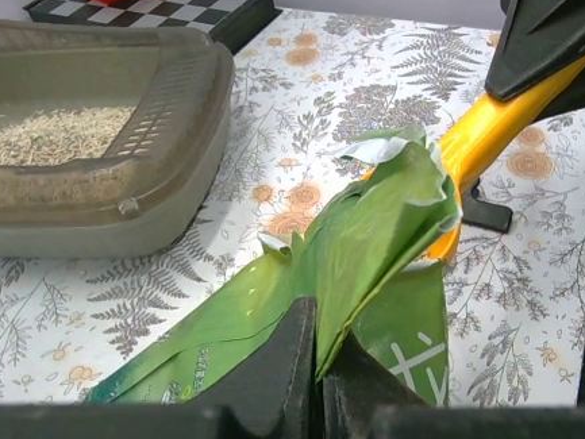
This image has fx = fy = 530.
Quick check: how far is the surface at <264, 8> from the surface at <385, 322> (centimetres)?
Roughly 61.2 centimetres

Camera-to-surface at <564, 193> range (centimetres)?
Roughly 43.4 centimetres

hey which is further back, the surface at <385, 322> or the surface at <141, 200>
The surface at <141, 200>

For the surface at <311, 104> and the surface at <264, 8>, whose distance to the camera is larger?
The surface at <264, 8>

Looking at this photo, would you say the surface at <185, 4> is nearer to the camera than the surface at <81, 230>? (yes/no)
No

